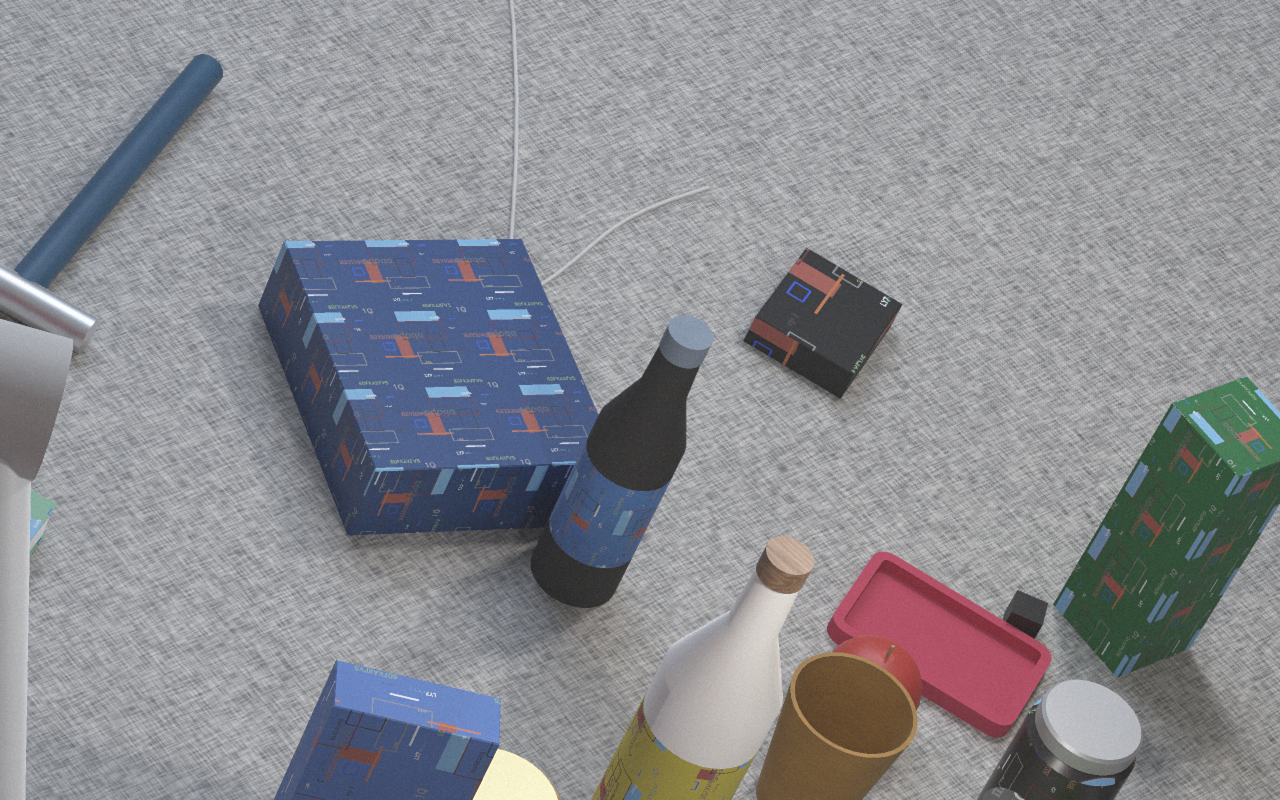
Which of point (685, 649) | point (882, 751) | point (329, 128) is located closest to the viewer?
point (685, 649)

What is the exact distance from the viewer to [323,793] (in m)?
2.878

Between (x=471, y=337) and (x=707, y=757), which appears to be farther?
(x=471, y=337)

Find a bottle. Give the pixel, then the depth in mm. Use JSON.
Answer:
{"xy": [621, 474], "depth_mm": 3133}

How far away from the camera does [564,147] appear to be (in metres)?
3.533

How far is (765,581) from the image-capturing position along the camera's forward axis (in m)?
2.870

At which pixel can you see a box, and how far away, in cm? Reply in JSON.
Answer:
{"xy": [822, 322], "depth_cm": 345.4}

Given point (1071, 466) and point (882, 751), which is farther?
point (1071, 466)

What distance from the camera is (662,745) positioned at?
2.945 metres

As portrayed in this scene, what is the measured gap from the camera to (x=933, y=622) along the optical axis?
331.5 cm

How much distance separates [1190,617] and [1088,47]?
25.29 inches

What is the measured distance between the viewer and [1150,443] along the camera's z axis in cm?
326.0

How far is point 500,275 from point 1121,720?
53.2 cm

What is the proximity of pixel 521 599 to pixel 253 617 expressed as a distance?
19.0cm

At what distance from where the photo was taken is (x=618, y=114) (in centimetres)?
357.9

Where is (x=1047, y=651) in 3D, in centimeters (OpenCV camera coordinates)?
(27.4, 16.9, 331.8)

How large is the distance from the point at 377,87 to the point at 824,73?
37.4 centimetres

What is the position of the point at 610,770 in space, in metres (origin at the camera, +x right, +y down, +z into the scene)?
(-0.018, 0.226, 3.002)

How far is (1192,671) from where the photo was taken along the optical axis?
11.064ft
